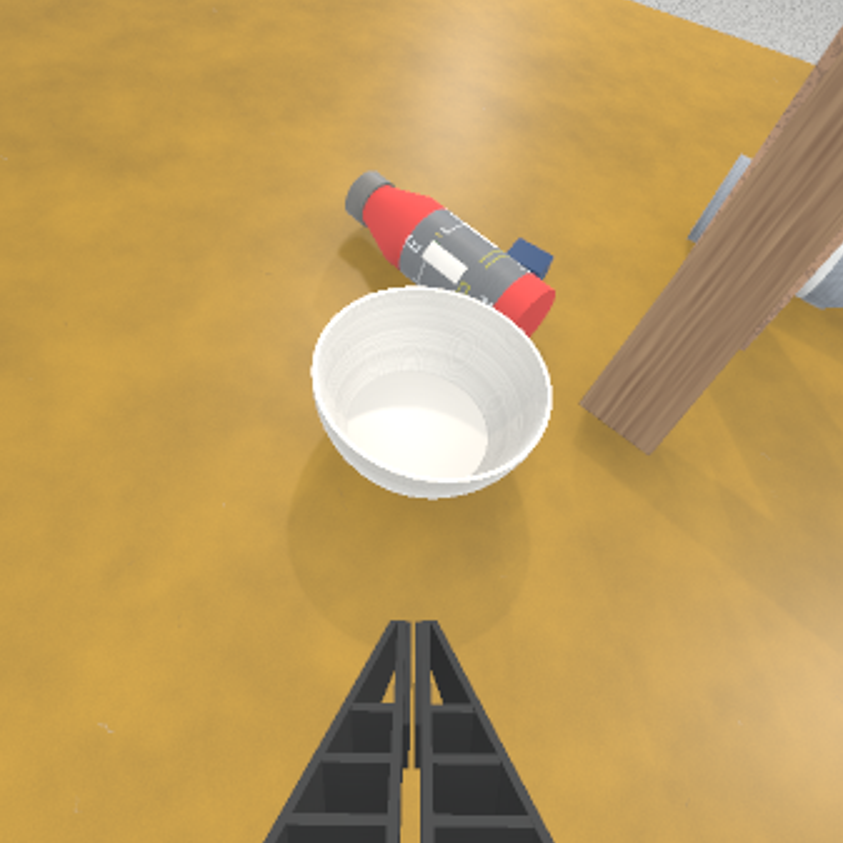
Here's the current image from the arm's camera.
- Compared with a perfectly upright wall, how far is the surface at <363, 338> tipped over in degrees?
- 20°
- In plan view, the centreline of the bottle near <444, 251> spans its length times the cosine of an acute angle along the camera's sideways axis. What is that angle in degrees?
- 44°
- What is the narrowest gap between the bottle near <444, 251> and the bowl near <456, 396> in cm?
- 1.7 centimetres
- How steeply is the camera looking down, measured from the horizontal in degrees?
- 55°
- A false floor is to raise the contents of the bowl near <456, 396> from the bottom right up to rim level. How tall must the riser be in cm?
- 4.4 centimetres
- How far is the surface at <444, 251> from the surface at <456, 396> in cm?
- 8.0 centimetres
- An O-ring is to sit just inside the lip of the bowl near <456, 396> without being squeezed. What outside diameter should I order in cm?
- 10.2 centimetres
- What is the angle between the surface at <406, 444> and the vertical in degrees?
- 90°
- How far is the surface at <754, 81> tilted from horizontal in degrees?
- 0°
